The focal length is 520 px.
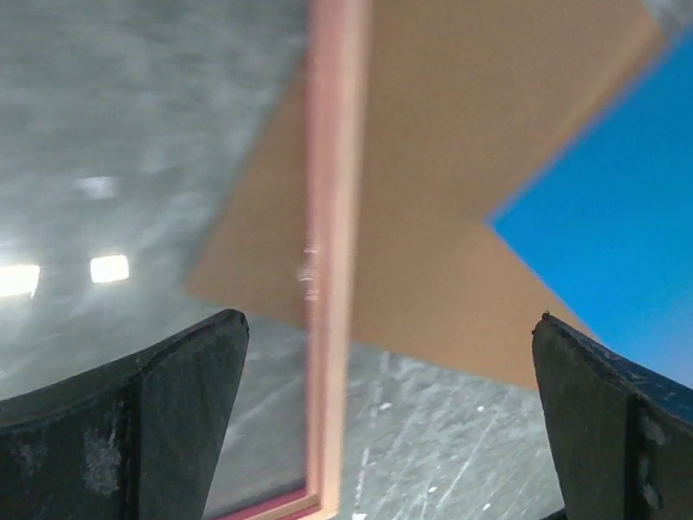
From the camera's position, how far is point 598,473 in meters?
0.09

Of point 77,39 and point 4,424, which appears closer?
point 4,424

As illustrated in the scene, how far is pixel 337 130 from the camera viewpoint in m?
0.27

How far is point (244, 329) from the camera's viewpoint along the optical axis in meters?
0.15

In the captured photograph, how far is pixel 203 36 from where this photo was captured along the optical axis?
9.67 inches

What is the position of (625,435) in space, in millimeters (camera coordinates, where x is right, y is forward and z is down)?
(46, 80, 29)

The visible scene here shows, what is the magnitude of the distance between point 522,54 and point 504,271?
0.529 feet

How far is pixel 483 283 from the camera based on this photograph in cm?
39.2

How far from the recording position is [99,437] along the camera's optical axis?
0.275ft

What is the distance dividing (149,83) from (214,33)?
3.7cm

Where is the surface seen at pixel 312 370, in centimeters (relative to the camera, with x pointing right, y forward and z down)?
(-2.2, 36.0, 7.5)

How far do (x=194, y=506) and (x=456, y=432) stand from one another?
1.275 feet

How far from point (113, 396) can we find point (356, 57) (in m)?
0.21

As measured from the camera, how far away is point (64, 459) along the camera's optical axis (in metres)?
0.08

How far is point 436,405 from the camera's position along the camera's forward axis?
1.437ft

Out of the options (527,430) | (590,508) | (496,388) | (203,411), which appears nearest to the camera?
(590,508)

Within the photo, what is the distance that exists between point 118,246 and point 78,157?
0.154 feet

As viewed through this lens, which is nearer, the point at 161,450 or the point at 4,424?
the point at 4,424

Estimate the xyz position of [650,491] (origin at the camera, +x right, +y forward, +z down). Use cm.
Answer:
(4.5, 7.2, 3.5)

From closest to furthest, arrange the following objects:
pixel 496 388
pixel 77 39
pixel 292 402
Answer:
pixel 77 39 → pixel 292 402 → pixel 496 388

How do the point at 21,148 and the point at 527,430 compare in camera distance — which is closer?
the point at 21,148

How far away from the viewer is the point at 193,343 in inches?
4.62

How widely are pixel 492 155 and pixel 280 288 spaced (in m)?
0.16
